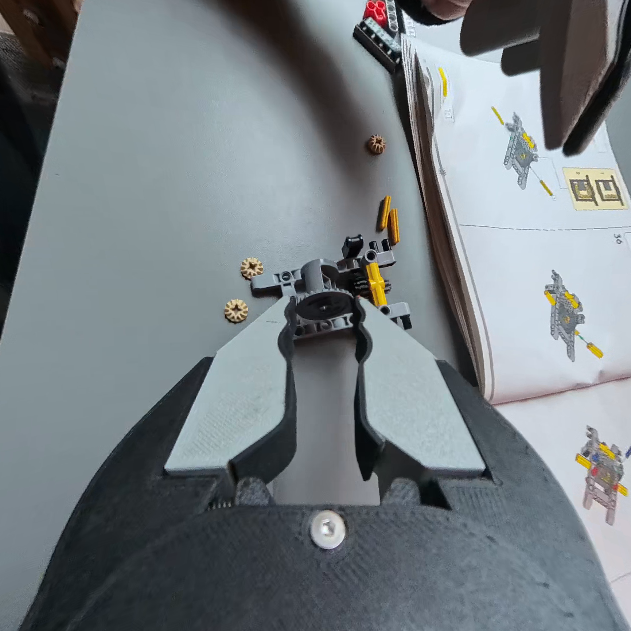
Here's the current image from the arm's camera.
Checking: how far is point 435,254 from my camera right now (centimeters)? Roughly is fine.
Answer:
20
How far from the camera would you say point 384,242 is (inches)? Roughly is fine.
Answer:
7
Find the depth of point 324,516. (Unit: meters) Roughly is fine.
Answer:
0.05
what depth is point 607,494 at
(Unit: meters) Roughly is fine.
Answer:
0.19
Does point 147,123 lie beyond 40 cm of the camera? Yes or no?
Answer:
no
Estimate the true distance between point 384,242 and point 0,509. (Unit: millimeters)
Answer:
229
